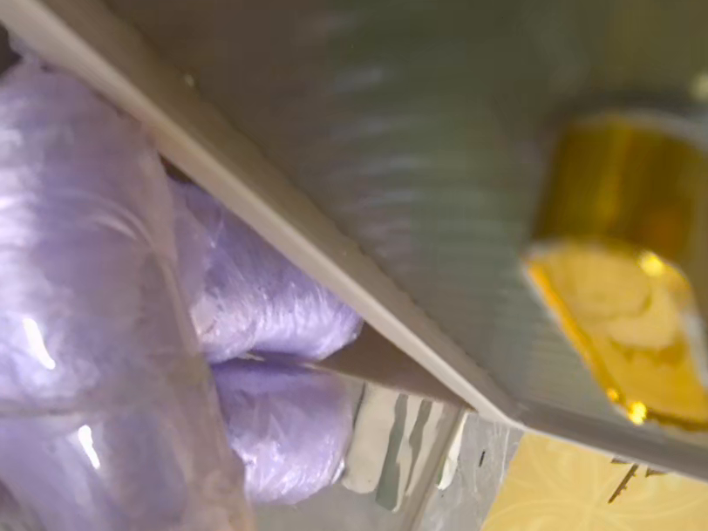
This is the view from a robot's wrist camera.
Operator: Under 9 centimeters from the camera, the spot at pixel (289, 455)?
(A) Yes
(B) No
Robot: B
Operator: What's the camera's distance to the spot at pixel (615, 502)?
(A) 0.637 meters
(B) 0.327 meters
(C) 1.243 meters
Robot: A
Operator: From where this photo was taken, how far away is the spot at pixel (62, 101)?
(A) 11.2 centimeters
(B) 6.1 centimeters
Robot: B
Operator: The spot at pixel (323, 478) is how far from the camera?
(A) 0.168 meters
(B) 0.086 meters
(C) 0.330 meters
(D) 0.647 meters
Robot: A
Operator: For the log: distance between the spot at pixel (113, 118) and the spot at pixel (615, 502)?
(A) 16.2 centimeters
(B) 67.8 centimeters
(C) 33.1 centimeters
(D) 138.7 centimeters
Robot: B
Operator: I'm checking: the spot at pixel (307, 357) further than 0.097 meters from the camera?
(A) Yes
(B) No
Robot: A
